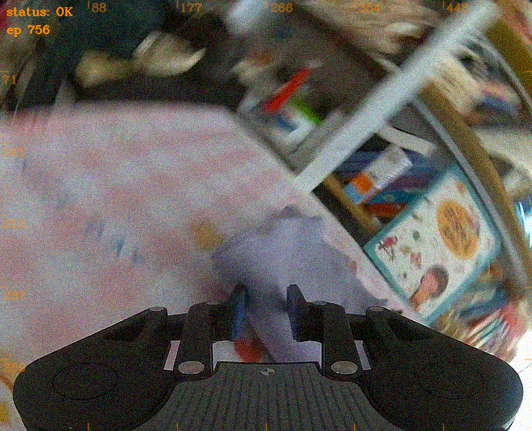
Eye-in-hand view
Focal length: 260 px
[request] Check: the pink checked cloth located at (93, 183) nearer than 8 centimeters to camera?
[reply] no
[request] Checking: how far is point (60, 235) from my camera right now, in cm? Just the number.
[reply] 12.4
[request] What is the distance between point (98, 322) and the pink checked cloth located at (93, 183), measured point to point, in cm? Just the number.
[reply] 10.8
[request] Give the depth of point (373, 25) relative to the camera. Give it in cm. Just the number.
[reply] 34.8
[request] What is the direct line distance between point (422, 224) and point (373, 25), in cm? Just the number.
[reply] 39.3
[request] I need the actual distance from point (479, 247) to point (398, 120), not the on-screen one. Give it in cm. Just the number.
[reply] 38.9
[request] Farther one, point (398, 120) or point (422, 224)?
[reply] point (398, 120)
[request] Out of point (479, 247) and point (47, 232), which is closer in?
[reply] point (47, 232)
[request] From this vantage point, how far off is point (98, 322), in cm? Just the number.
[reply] 11.1
